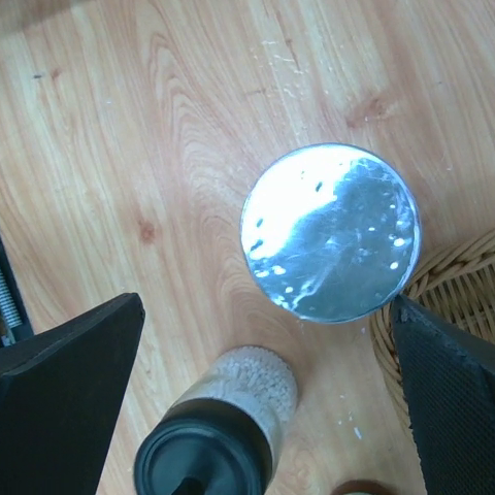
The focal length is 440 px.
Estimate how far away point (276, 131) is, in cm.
28.9
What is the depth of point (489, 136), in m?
0.266
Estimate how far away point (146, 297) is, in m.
0.316
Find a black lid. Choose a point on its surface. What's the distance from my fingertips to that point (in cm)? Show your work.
Where the fingertips would meet: pixel (261, 302), depth ≈ 14.9 cm
Black lid: pixel (202, 453), depth ≈ 19.5 cm
Ahead = object depth - fingertip depth = 19.5 - 14.9 = 4.6 cm
Right of the fingertips ≈ -2.8 cm
Down from the fingertips ≈ 7.3 cm
Distance = √(ahead² + right² + down²) = √(4.6² + (-2.8)² + 7.3²) = 9.1 cm
